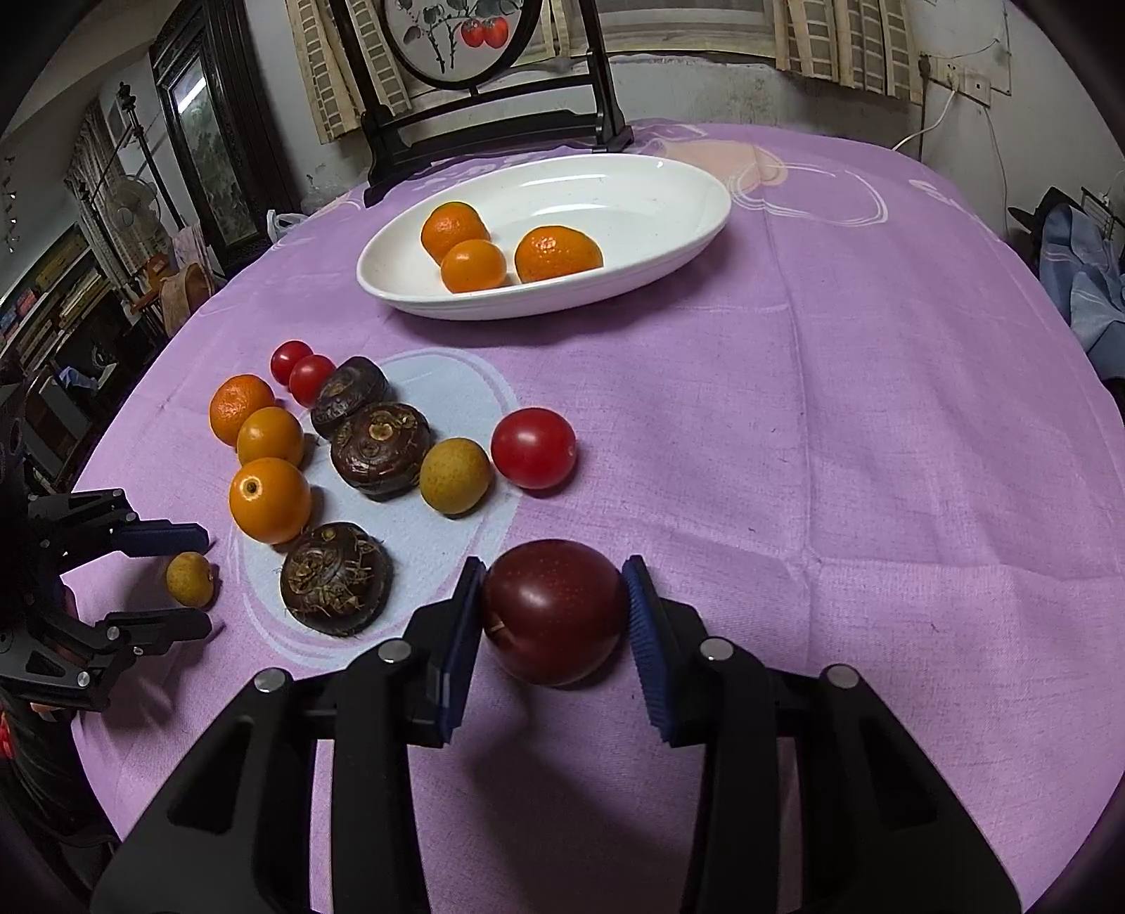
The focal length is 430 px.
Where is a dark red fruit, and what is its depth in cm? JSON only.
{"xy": [554, 610], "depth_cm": 9.3}
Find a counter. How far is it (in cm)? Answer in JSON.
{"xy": [879, 458], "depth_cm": 12.9}
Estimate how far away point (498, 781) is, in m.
0.10
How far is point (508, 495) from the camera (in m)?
0.16
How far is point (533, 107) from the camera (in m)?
0.86
